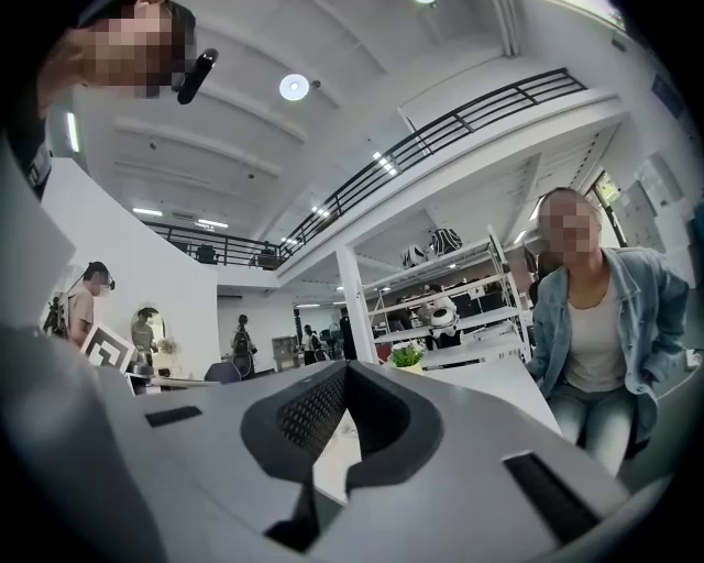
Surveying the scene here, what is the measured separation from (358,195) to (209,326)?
330.8 cm

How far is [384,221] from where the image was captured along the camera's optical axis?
7.397 ft

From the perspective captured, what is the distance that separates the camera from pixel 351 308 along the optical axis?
8.299 feet

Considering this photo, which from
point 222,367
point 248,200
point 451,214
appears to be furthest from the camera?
point 248,200

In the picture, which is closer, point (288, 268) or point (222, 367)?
point (222, 367)

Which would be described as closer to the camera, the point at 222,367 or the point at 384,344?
the point at 222,367

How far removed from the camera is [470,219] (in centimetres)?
282.2

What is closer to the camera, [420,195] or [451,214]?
[420,195]

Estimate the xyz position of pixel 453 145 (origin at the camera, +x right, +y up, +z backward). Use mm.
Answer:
(1246, 1630, -1492)

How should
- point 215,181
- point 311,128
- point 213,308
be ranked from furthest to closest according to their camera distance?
point 215,181 → point 311,128 → point 213,308

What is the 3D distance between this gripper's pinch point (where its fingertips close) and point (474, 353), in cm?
223.7

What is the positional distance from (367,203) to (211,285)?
2500 mm

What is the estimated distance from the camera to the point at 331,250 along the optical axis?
2908 millimetres

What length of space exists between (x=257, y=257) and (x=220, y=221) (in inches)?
151.36

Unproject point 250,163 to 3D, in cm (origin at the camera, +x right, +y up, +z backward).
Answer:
(-301.3, 346.3, -387.2)

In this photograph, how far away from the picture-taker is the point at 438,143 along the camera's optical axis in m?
1.943

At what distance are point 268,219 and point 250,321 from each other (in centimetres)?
351.9

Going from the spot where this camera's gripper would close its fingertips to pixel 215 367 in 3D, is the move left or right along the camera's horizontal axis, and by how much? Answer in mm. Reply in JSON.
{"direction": "left", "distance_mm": 1614}

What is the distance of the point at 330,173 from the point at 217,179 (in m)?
3.863

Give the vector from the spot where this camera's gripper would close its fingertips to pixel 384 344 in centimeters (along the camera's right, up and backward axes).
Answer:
(58.2, -108.7, -262.7)

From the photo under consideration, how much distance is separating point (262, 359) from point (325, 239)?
12.530 ft

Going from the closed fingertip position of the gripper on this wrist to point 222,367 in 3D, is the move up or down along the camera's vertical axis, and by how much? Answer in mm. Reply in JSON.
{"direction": "down", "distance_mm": 1010}

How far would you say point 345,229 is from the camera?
8.848 ft

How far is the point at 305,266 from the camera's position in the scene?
3.436m

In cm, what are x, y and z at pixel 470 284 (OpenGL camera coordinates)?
(129.5, -5.4, -157.6)

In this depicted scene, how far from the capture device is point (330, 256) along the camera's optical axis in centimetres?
304.7

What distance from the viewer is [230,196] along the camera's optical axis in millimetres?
4860
